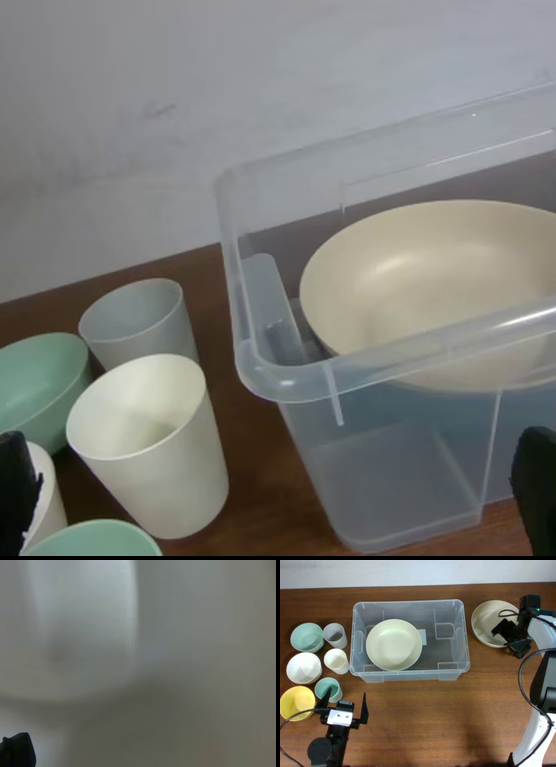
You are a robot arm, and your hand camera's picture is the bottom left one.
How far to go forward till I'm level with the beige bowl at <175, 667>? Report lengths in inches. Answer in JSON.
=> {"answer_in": 0.7}
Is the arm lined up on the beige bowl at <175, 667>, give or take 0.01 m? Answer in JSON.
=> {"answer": false}
